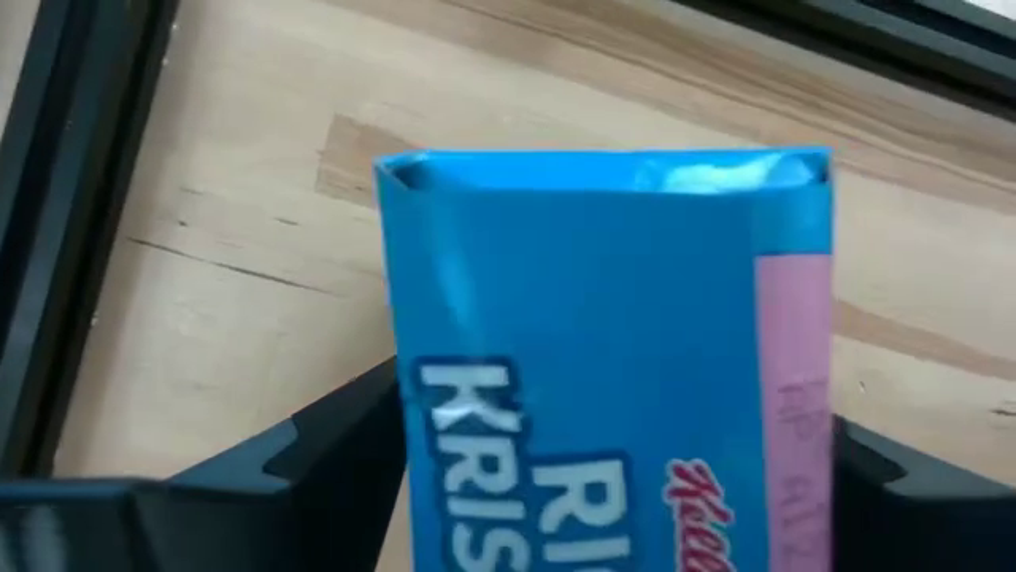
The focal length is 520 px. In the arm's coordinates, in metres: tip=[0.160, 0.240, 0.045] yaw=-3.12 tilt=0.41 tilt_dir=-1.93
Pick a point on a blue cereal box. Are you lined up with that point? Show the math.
Blue cereal box: pixel (611, 350)
Spot straight below the gripper: (559, 380)
Error right in the image ≈ -0.006 m (measured parallel to the ground, though from here the point appears right of the landing spot)
Error up in the image ≈ 0.011 m
Image right, in the arm's axes = (cos(yaw), sin(yaw)) = (cos(-3.12), sin(-3.12)) = (-1.000, -0.022)
Image up, in the arm's axes = (-sin(yaw), cos(yaw)) = (0.022, -1.000)
Move = error right × image right + error up × image up = -0.006 × (-1.000, -0.022) + 0.011 × (0.022, -1.000) = (0.006, -0.011) m
Target = tip + move = (0.160, 0.240) + (0.006, -0.011) = (0.166, 0.229) m
Distance to move = √(0.006² + (-0.011)²) = 0.013 m
Lined up (within 0.02 m)? 0.013 < 0.02, so yes
